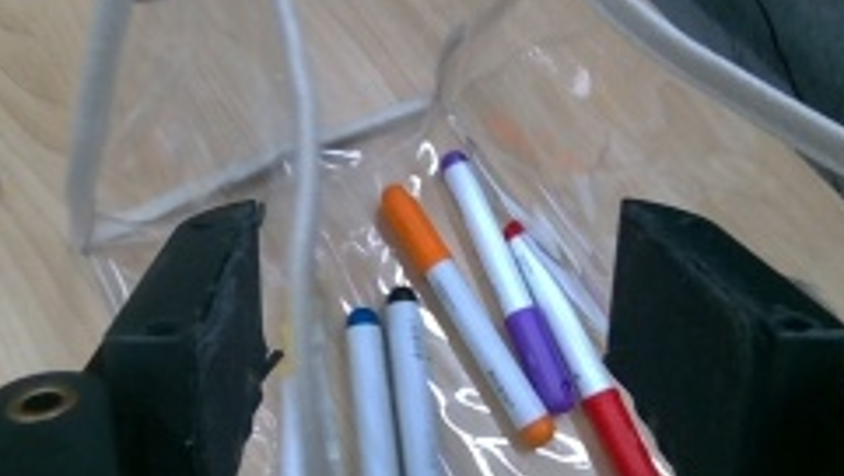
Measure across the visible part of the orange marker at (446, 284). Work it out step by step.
Actual size: about 13.2 cm
Opposite edges: (386, 189), (545, 440)
Size in the image = sqrt((545 - 386)^2 + (440 - 189)^2) = 297 px
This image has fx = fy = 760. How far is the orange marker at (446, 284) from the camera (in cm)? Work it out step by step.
Depth = focal length * actual size / size in the image = 760 * 13.2 / 297 = 33.8 cm
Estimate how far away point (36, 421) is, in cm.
6.2
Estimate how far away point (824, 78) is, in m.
1.435
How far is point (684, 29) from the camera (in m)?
1.454
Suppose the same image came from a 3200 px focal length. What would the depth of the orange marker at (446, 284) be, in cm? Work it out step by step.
Depth = focal length * actual size / size in the image = 3200 * 13.2 / 297 = 142.2 cm
